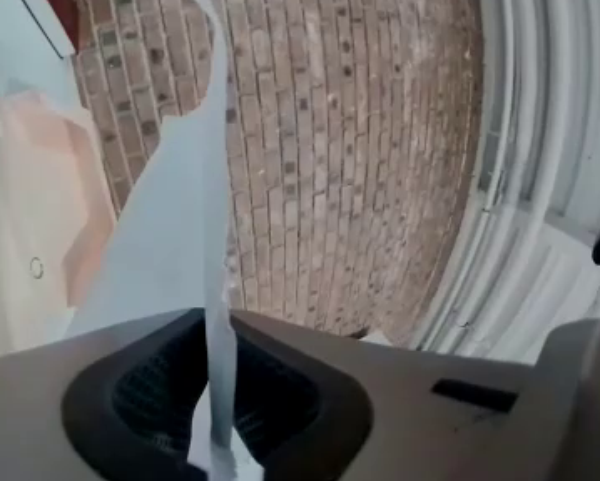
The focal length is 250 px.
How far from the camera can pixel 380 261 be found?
1.45m

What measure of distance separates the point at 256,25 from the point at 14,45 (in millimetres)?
631

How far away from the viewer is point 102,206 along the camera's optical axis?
0.43 meters

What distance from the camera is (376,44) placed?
80.5cm

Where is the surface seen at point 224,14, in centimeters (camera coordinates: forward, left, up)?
(51.3, 16.0, 62.3)

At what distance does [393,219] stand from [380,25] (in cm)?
86.3

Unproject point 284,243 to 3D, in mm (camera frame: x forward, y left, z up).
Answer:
(1035, 58, -11)

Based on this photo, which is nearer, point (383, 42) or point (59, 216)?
point (59, 216)

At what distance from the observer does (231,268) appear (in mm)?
970

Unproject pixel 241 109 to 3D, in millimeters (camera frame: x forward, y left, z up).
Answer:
(680, 156, 390)

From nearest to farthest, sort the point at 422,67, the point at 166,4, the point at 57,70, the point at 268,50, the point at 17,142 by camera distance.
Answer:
1. the point at 17,142
2. the point at 57,70
3. the point at 166,4
4. the point at 268,50
5. the point at 422,67

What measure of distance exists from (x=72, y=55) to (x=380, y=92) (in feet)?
3.44

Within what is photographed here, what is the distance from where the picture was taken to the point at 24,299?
19.2cm

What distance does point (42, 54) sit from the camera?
22.9 cm

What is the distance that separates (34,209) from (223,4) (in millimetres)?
707

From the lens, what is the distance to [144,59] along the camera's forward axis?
467mm

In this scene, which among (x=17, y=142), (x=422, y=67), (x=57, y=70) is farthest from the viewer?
(x=422, y=67)

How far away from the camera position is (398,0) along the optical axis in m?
0.76

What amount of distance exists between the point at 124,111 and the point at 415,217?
1435 millimetres

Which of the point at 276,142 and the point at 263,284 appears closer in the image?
the point at 276,142

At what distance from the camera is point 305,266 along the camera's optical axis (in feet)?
3.82

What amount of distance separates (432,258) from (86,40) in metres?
2.09

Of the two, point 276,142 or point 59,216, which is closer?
point 59,216
